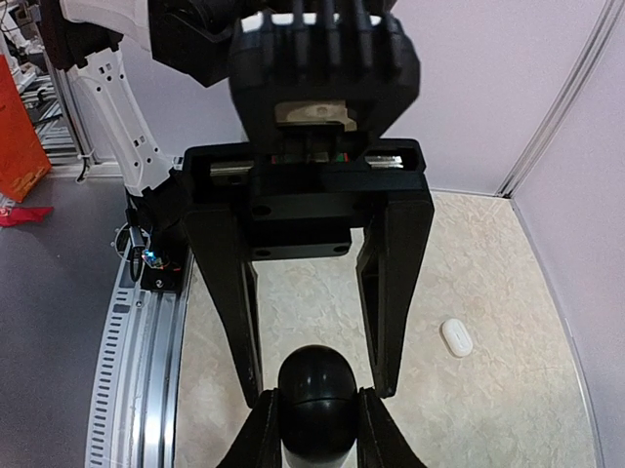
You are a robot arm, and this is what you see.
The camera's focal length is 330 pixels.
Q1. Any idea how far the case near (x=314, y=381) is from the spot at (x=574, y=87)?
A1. 777 millimetres

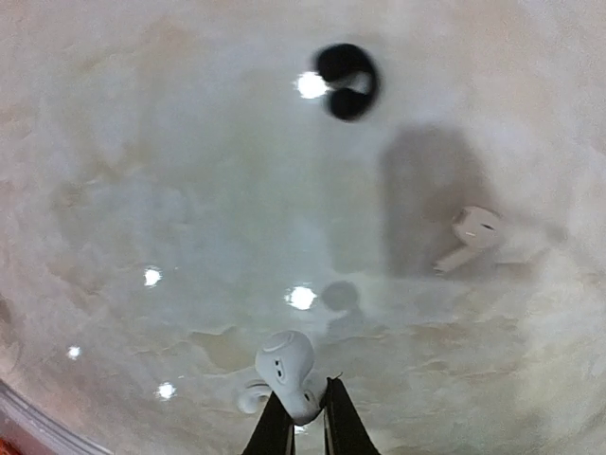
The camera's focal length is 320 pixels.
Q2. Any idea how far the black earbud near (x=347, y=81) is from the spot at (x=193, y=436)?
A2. 239 millimetres

